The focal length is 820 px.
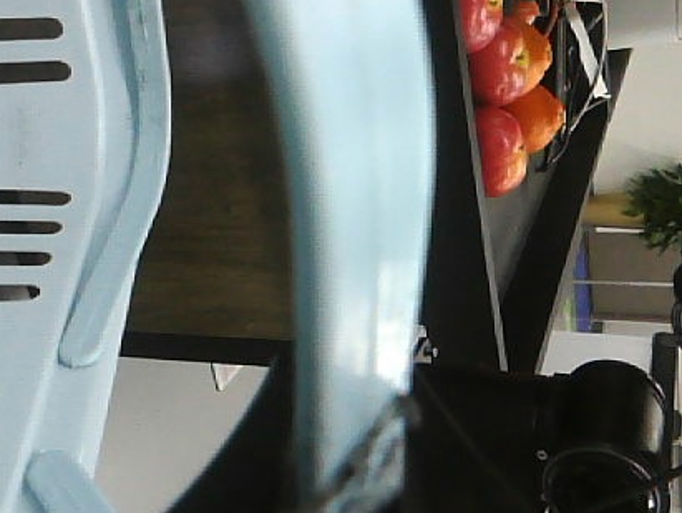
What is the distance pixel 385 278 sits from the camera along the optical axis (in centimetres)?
7.8

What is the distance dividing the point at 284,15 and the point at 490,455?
1.435 feet

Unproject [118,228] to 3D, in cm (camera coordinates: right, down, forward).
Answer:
(-7.6, -1.0, 28.2)

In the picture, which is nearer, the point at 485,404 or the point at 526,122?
the point at 485,404

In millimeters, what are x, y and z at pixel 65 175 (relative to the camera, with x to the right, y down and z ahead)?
(-93, -27, 275)

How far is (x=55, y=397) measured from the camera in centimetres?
24.8

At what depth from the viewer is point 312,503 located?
0.08 metres

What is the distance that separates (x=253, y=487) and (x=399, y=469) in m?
0.01

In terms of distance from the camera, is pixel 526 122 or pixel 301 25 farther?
pixel 526 122

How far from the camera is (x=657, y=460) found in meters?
0.42

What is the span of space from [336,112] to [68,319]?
0.22m

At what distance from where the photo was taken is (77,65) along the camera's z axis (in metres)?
0.27

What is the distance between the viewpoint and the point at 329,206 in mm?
70

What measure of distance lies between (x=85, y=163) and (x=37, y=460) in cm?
9.7

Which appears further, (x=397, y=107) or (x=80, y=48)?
(x=80, y=48)

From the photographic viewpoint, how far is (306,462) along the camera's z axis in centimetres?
8.5

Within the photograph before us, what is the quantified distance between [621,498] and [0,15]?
35.2cm

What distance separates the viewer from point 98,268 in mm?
276

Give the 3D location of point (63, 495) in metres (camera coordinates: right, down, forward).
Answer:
(-0.075, 0.064, 0.228)

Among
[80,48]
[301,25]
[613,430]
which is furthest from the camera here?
[613,430]

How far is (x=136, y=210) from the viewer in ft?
0.93

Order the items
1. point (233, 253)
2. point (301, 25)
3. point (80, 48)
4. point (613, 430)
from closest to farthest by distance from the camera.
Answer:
point (301, 25)
point (80, 48)
point (613, 430)
point (233, 253)

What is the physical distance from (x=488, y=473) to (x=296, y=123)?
43 mm
